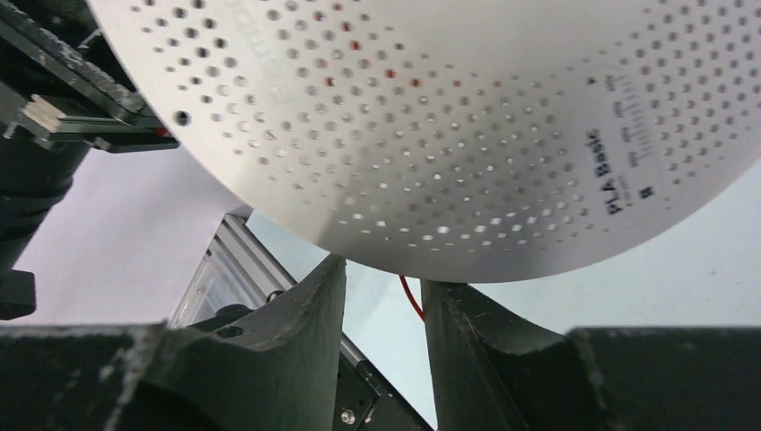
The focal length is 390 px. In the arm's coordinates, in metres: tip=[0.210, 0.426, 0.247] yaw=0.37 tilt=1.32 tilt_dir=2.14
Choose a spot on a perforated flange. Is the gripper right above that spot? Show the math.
Perforated flange: pixel (479, 139)
Going straight down, the gripper lands at: (551, 316)
Offset right in the picture ≈ 0.056 m (measured parallel to the ground, though from here the point appears left of the landing spot)
Offset up in the picture ≈ 0.016 m
Picture right, in the arm's axes = (cos(yaw), sin(yaw)) = (cos(0.37), sin(0.37)) = (0.932, 0.362)
Picture up, in the arm's axes = (-sin(yaw), cos(yaw)) = (-0.362, 0.932)
Move = offset right × picture right + offset up × picture up = 0.056 × (0.932, 0.362) + 0.016 × (-0.362, 0.932) = (0.046, 0.035) m
Goal = tip + move = (0.210, 0.426) + (0.046, 0.035) = (0.256, 0.461) m
Distance to move = √(0.046² + 0.035²) = 0.058 m
Lined up (within 0.02 m)? 0.058 ≥ 0.02, so no
